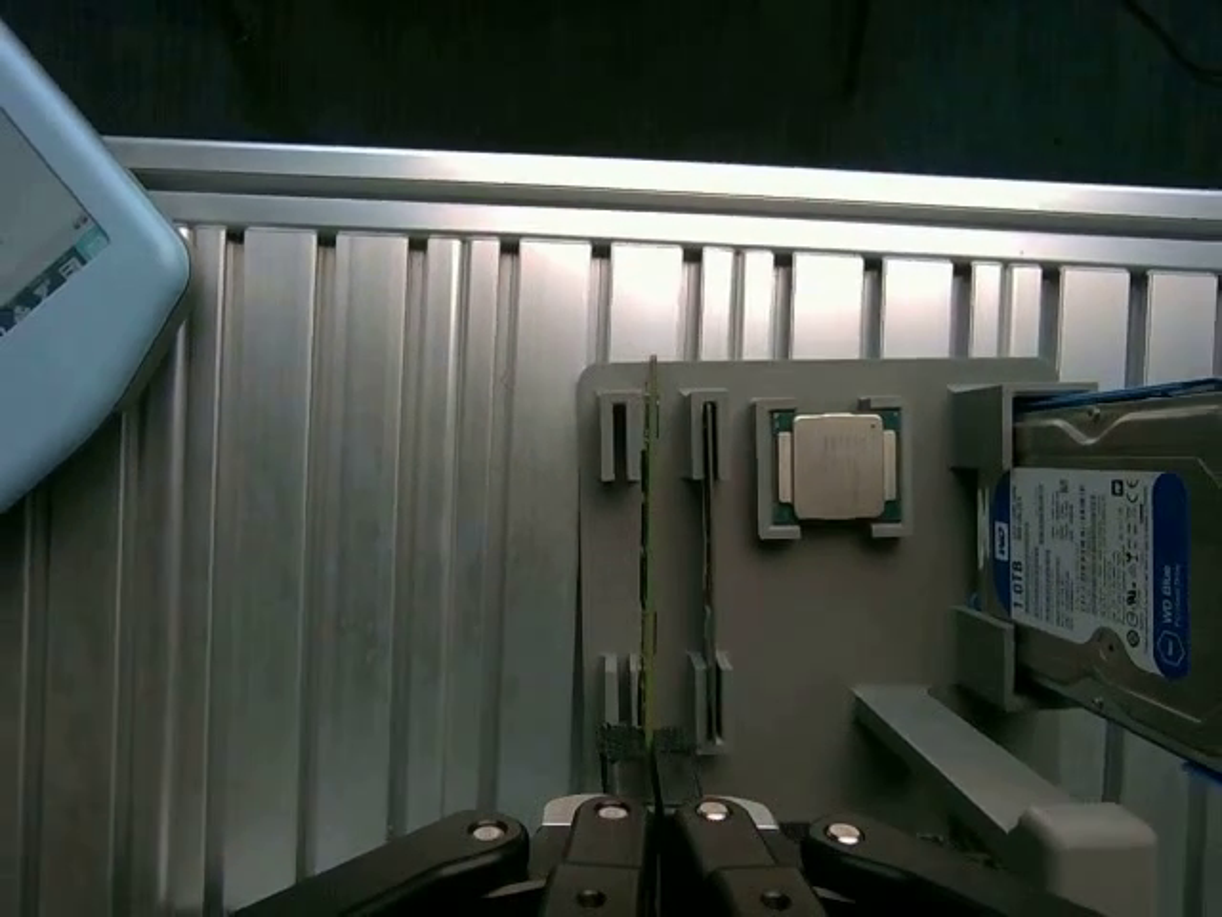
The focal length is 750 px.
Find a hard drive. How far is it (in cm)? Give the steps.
Position in the image: (1104, 516)
Opposite edges: (1101, 394), (1101, 713)
Apparent size = 713 - 394 = 319 px
Real size ≈ 10.4 cm
Distance = focal length · real size / apparent size = 750 · 10.4 / 319 = 24.5 cm
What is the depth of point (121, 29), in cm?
115.2
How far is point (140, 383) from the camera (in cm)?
29.7
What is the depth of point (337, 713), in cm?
32.6
